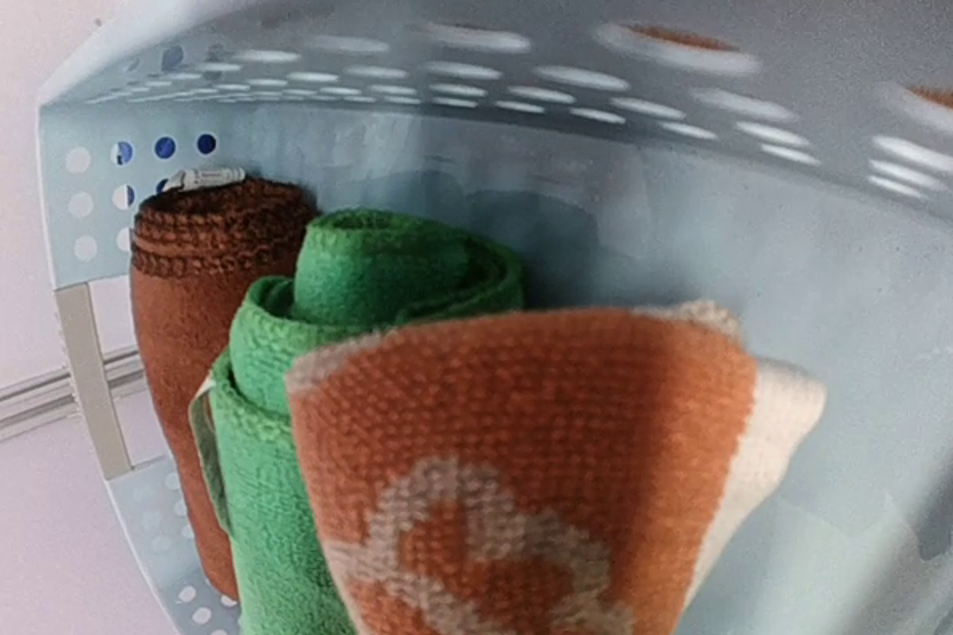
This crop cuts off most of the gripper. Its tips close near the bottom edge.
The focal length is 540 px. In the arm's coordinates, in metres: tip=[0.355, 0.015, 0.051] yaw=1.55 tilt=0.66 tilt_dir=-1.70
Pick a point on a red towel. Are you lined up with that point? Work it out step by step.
Red towel: pixel (199, 255)
Going straight down, the gripper lands at: (631, 525)
Error right in the image ~ -0.095 m
Error up in the image ~ 0.063 m
Image right, in the arm's axes = (cos(yaw), sin(yaw)) = (cos(1.55), sin(1.55)) = (0.021, 1.000)
Image up, in the arm's axes = (-sin(yaw), cos(yaw)) = (-1.000, 0.021)
Move = error right * image right + error up * image up = -0.095 * (0.021, 1.000) + 0.063 * (-1.000, 0.021) = (-0.065, -0.094) m
New position = tip + move = (0.355, 0.015) + (-0.065, -0.094) = (0.290, -0.079) m
Length of the move = sqrt((-0.065)**2 + (-0.094)**2) = 0.114 m
Lined up (within 0.02 m)? 0.114 >= 0.02, so no
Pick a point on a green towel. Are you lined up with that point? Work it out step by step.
Green towel: pixel (368, 291)
Going straight down, the gripper lands at: (631, 525)
Error right in the image ~ -0.030 m
Error up in the image ~ 0.061 m
Image right, in the arm's axes = (cos(yaw), sin(yaw)) = (cos(1.55), sin(1.55)) = (0.021, 1.000)
Image up, in the arm's axes = (-sin(yaw), cos(yaw)) = (-1.000, 0.021)
Move = error right * image right + error up * image up = -0.030 * (0.021, 1.000) + 0.061 * (-1.000, 0.021) = (-0.062, -0.029) m
New position = tip + move = (0.355, 0.015) + (-0.062, -0.029) = (0.293, -0.014) m
Length of the move = sqrt((-0.062)**2 + (-0.029)**2) = 0.068 m
Lined up (within 0.02 m)? 0.068 >= 0.02, so no
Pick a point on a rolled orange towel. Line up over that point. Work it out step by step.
Rolled orange towel: pixel (526, 495)
Going straight down, the gripper lands at: (631, 525)
Error right in the image ~ 0.016 m (as if seen from straight overhead; perspective puts the point's pixel left of the landing spot)
Error up in the image ~ 0.051 m
Image right, in the arm's axes = (cos(yaw), sin(yaw)) = (cos(1.55), sin(1.55)) = (0.021, 1.000)
Image up, in the arm's axes = (-sin(yaw), cos(yaw)) = (-1.000, 0.021)
Move = error right * image right + error up * image up = 0.016 * (0.021, 1.000) + 0.051 * (-1.000, 0.021) = (-0.051, 0.017) m
New position = tip + move = (0.355, 0.015) + (-0.051, 0.017) = (0.304, 0.032) m
Length of the move = sqrt((-0.051)**2 + 0.017**2) = 0.054 m
Already lined up (within 0.02 m)? 0.054 >= 0.02, so no
